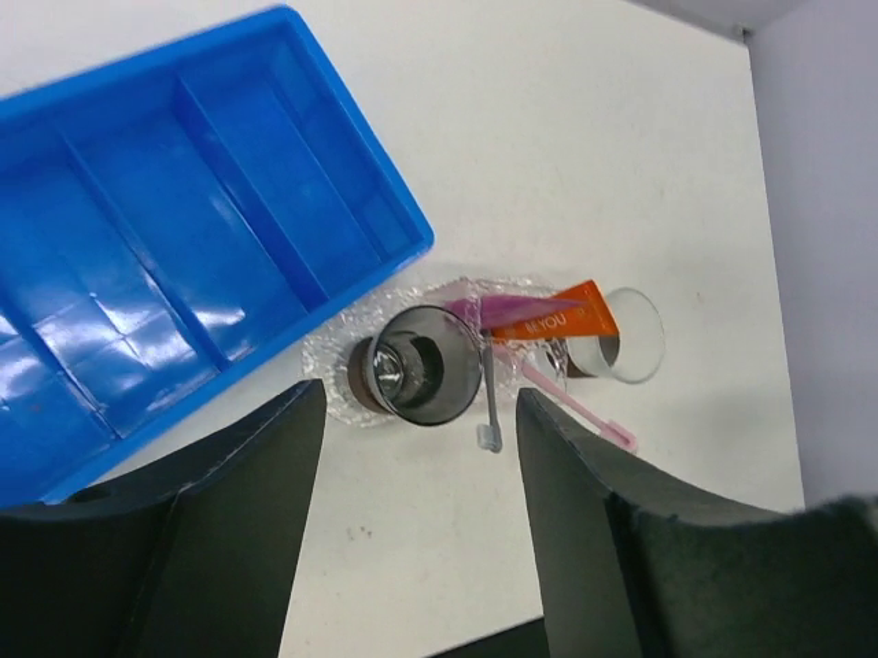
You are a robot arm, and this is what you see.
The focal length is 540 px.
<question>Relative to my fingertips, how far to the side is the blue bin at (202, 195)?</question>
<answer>Close to 0.177 m left.</answer>
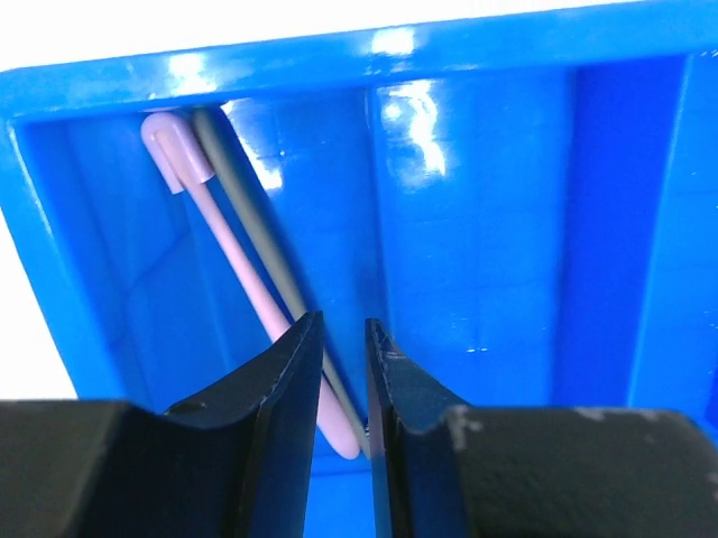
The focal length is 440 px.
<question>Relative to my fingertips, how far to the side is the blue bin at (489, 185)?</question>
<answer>Close to 0.059 m right.</answer>
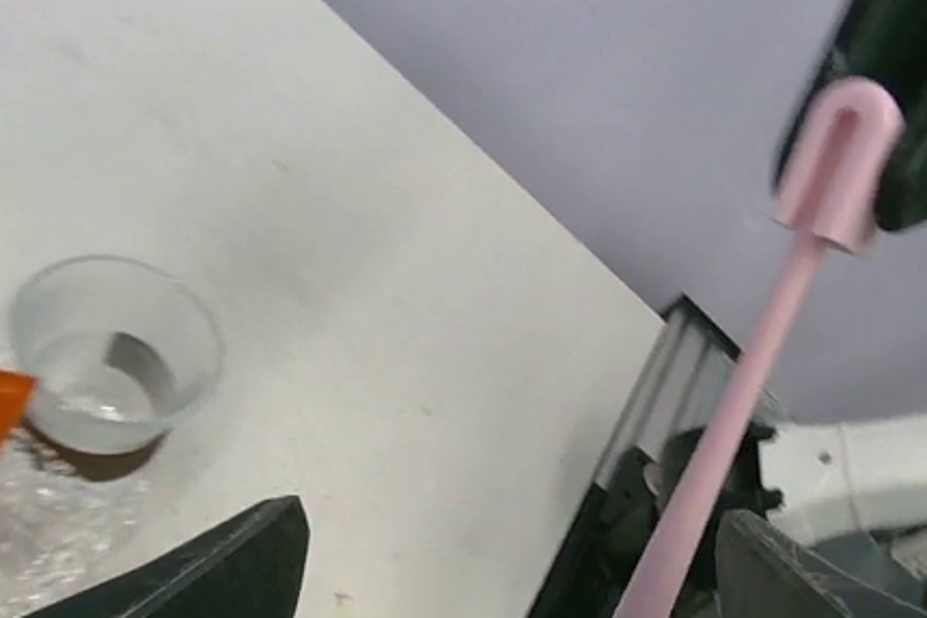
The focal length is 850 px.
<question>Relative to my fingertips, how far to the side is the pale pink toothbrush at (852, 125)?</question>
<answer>Close to 0.061 m right.</answer>
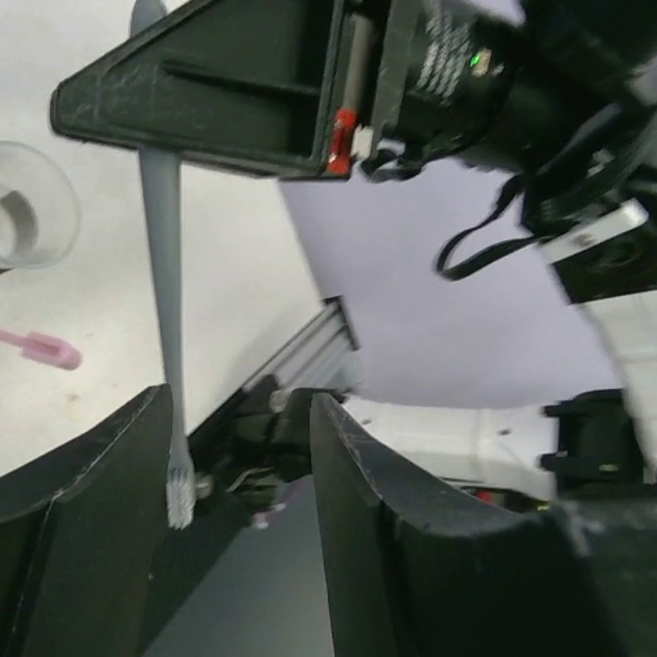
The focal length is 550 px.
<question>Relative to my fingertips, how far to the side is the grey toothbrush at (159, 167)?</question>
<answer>Close to 0.028 m left.</answer>
